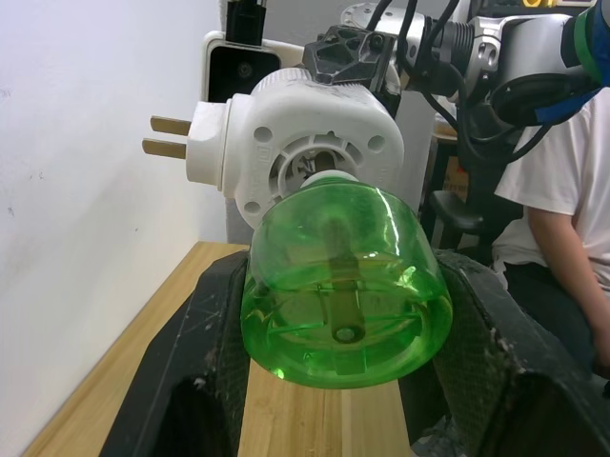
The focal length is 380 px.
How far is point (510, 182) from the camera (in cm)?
86.2
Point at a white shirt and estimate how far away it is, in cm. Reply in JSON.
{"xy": [562, 178], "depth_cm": 82.3}
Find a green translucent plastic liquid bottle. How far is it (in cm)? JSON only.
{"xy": [346, 308], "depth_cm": 6.9}
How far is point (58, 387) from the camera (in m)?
0.313
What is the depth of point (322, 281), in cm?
6.6
